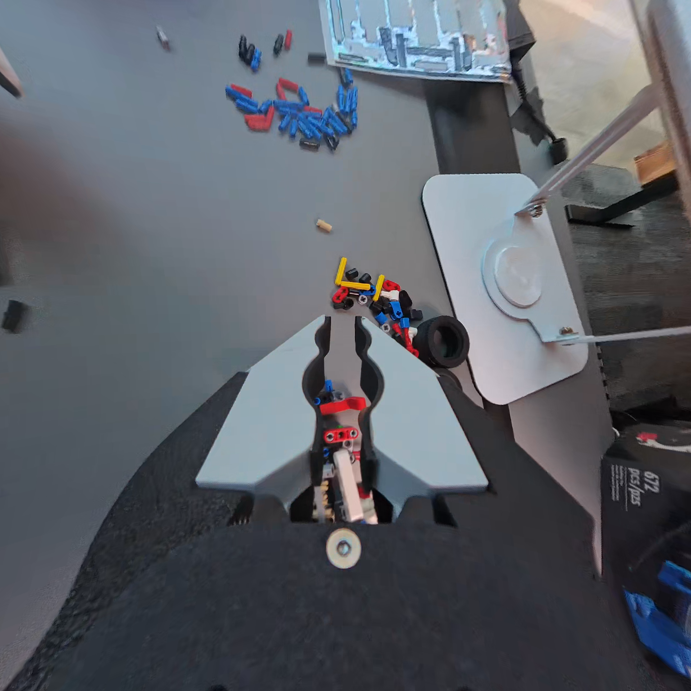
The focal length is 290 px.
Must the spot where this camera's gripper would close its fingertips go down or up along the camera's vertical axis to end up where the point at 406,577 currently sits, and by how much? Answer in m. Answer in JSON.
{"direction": "down", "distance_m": 0.051}

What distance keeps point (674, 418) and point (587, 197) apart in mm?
1177

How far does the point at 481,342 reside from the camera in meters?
0.271

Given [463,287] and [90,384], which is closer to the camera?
[90,384]

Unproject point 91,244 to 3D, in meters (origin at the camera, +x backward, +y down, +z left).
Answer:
(-0.178, -0.062, 0.156)

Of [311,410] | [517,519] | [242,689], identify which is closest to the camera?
[242,689]

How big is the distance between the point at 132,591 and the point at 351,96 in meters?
0.334

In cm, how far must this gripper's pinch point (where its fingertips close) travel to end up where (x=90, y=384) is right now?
15.4

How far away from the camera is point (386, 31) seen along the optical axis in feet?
0.895

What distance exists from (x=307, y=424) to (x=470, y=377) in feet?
0.741

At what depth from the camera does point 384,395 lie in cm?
8.7

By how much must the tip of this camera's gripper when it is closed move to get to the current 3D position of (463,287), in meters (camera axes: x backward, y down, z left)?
(-0.119, -0.040, -0.111)

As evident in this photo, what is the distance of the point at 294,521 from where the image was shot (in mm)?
195

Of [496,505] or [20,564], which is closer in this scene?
[496,505]

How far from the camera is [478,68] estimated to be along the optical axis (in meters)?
0.288

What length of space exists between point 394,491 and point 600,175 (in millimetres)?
2325

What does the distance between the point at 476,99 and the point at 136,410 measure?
1.440 ft

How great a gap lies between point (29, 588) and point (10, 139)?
0.818 ft

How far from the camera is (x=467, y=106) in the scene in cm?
31.4

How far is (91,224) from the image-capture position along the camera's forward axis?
0.590ft

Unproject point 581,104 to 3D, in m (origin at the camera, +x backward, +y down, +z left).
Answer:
(-1.650, -1.373, -1.341)

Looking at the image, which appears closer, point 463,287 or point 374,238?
point 374,238

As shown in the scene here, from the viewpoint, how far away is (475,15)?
0.294m

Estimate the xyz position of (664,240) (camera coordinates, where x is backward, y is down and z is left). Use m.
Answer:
(-1.789, -0.645, -1.971)

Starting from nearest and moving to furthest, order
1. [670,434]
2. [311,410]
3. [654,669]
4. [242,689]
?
[242,689] < [311,410] < [654,669] < [670,434]

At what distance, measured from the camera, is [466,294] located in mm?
272

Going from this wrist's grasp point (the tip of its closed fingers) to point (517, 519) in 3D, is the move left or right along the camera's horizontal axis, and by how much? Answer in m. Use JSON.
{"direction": "right", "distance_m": 0.034}
